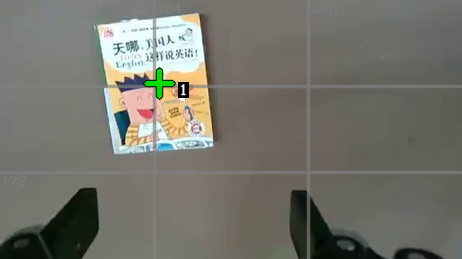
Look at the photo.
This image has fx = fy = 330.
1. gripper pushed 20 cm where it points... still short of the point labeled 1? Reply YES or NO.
YES
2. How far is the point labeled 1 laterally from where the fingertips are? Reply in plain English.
Should be 9.4 cm left.
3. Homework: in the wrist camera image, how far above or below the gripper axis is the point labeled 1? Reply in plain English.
0.5 cm up relative to the gripper axis.
